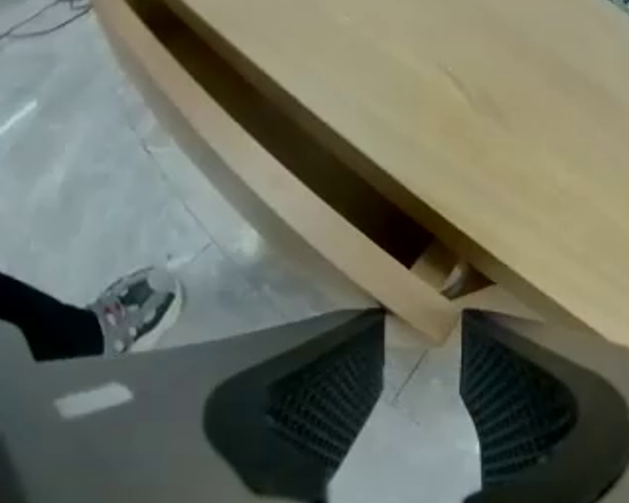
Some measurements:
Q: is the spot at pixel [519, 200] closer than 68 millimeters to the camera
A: No
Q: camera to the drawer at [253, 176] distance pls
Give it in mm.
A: About 119 millimeters
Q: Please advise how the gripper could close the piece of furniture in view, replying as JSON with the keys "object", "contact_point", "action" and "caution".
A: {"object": "wooden drawer", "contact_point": "outer face of the drawer front", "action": "push gently and evenly towards the cabinet until it is shut", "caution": "keep the gripper fingers out of the gap and make sure nothing sticks out of the drawer"}
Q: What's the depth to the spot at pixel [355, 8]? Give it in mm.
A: About 119 millimeters
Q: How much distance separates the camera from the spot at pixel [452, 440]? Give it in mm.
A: About 444 millimeters
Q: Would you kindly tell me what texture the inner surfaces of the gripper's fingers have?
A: They have a dark, ridged texture.
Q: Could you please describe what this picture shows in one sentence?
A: A gripper with two dark, ridged fingers is positioned at the corner of a partly open, light wooden drawer, with a person's shoe visible on the grey floor to the left.
